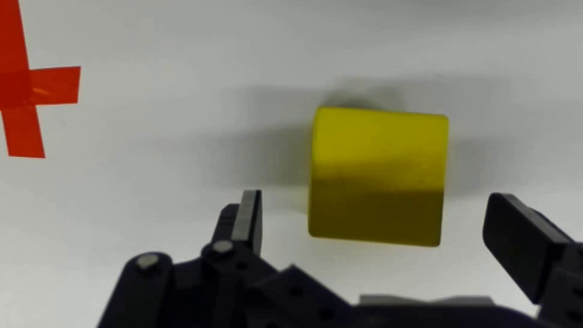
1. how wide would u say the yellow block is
5.0 cm
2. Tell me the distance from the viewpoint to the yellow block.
15.4 cm
